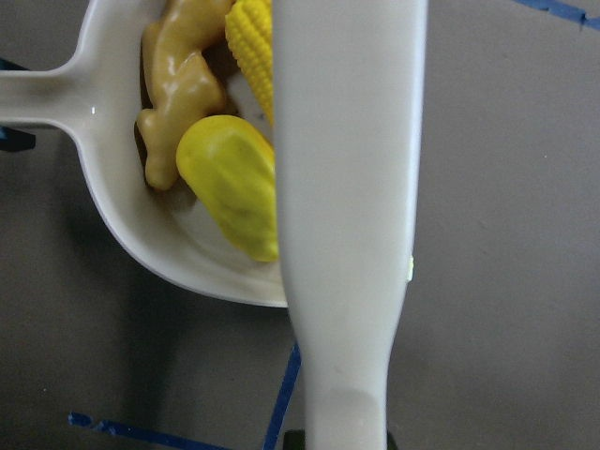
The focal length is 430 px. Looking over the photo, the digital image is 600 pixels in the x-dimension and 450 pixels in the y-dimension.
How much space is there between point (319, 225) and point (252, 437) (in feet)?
0.992

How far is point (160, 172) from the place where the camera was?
0.918ft

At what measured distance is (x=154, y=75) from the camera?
0.267m

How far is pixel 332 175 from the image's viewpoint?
9.8cm

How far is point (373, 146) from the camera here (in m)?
0.097

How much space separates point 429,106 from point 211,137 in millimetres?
165

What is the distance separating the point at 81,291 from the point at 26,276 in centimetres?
4.1

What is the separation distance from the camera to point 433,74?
0.314m

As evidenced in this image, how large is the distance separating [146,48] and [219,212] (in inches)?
4.44

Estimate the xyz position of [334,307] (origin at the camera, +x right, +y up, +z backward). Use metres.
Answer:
(0.008, -0.020, -0.103)

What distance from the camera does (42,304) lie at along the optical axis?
326 millimetres

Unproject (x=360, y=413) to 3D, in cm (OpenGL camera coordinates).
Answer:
(1.5, -4.7, -10.8)

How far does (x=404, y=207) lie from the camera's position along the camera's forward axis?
101 millimetres

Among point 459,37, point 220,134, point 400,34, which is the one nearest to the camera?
point 400,34

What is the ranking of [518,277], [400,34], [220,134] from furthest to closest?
1. [518,277]
2. [220,134]
3. [400,34]

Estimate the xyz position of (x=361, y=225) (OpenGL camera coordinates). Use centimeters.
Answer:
(1.4, 0.0, -10.0)

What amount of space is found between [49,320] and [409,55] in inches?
13.16

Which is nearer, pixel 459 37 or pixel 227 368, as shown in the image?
pixel 459 37

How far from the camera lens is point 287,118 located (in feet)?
0.329

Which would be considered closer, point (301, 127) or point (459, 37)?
point (301, 127)

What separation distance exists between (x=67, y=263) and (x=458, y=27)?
334 millimetres

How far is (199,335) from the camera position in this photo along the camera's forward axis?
334mm

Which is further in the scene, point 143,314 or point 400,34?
point 143,314
